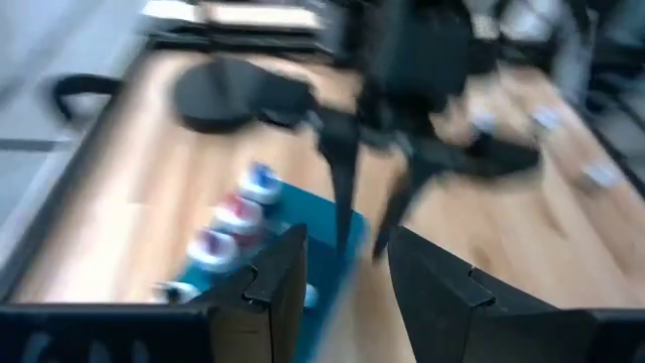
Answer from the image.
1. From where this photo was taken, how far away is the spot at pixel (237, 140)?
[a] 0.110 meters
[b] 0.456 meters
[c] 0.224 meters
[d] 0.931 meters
[b]
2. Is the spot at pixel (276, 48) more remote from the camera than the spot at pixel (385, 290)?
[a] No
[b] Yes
[b]
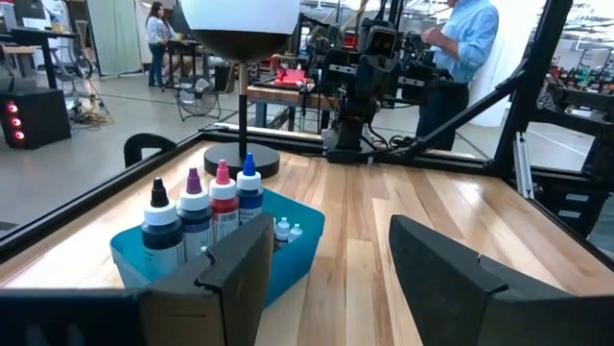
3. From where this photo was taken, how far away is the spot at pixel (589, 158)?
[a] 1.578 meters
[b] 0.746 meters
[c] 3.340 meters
[b]
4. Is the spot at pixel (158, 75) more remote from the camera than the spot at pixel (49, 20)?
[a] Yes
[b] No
[a]
